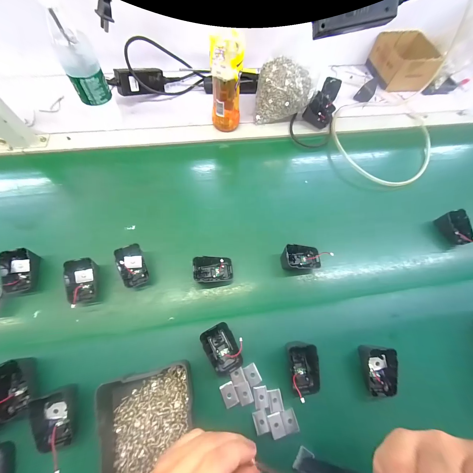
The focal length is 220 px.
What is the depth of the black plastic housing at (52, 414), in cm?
28.8
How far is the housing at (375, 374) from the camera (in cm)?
33.6
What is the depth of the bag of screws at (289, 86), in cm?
53.5
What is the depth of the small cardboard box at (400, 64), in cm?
63.4
